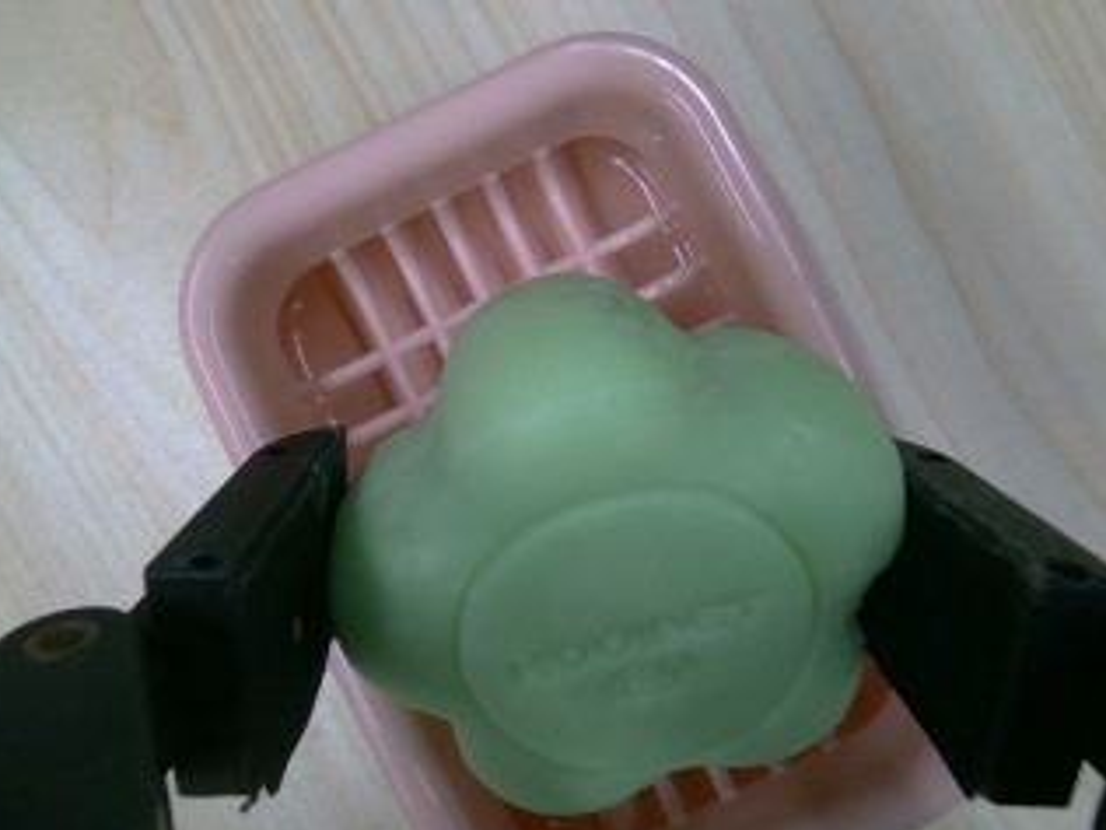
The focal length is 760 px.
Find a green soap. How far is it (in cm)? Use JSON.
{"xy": [617, 534], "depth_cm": 6.8}
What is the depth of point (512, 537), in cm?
6.8
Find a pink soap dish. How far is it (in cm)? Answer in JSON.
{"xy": [575, 166], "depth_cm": 11.3}
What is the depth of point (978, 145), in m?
0.136
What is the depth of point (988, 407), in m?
0.136
